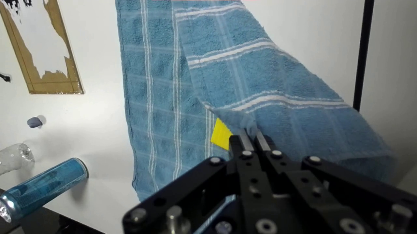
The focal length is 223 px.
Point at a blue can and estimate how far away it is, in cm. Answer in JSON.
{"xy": [46, 189], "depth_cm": 48.3}
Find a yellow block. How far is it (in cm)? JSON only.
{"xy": [220, 134], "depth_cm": 28.5}
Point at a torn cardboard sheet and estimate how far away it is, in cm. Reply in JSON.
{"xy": [55, 85], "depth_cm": 50.1}
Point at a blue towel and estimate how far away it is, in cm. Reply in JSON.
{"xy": [146, 81], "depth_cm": 37.9}
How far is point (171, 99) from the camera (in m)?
0.36
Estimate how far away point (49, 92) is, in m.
0.52
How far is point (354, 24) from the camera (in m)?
0.23
